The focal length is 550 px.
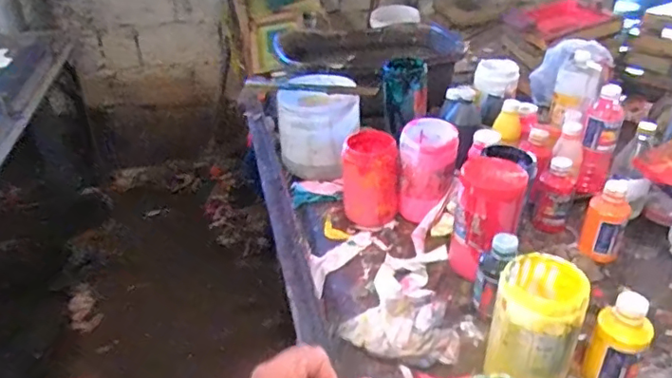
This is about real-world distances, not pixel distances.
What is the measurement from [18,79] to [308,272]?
4.320ft

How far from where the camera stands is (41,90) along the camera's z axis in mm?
1738

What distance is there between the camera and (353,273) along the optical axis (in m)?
0.894

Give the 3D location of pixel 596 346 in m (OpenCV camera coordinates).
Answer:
(0.316, 0.190, 0.668)

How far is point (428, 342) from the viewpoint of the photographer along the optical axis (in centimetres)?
72.6

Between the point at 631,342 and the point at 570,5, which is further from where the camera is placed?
the point at 570,5

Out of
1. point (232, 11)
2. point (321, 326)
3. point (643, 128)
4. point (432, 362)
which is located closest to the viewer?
point (432, 362)

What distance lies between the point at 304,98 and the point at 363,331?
1.818ft

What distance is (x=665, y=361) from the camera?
730 mm

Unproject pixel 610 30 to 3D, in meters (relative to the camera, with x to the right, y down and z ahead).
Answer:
(0.721, -0.415, 1.447)

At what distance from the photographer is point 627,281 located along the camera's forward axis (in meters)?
0.858

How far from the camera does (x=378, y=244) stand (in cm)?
93.9

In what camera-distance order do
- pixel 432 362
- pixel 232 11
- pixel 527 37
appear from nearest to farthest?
pixel 432 362 → pixel 527 37 → pixel 232 11

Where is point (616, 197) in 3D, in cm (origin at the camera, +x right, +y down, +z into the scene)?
(43.4, 1.2, 85.4)

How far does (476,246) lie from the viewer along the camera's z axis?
0.815 metres

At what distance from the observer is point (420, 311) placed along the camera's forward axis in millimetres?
768

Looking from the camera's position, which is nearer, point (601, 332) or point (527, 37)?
point (601, 332)

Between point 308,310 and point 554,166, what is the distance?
48.1 centimetres

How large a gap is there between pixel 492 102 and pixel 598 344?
2.128 ft

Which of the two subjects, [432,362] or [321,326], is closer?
[432,362]

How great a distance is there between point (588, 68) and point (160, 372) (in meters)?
1.857

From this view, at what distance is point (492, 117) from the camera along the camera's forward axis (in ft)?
3.873

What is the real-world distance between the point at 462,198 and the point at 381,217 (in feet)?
0.681
